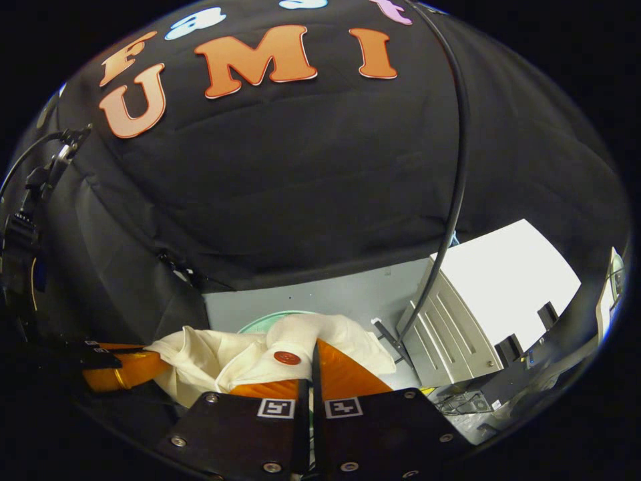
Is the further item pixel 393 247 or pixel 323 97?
pixel 393 247

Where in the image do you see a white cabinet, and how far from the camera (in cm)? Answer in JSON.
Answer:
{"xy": [478, 314], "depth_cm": 36.0}

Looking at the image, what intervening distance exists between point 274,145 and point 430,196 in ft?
2.679

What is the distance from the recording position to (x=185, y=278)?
1.057m

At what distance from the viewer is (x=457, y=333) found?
426mm

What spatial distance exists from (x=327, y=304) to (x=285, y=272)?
0.307 meters

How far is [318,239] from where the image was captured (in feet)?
3.408

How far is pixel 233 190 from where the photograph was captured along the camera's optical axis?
0.784 m

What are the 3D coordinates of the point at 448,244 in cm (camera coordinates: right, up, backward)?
(27.7, -0.7, -39.9)

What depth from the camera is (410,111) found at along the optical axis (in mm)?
692

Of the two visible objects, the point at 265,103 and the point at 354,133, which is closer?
the point at 265,103

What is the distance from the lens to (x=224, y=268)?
108.1 centimetres

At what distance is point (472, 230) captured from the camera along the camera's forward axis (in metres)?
1.219

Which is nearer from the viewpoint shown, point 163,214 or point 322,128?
point 322,128

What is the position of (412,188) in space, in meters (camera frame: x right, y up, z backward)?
(0.457, 0.289, -0.948)

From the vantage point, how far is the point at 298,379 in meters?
0.085

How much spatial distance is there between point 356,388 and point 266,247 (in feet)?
3.239

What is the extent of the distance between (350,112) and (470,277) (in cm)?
73.6
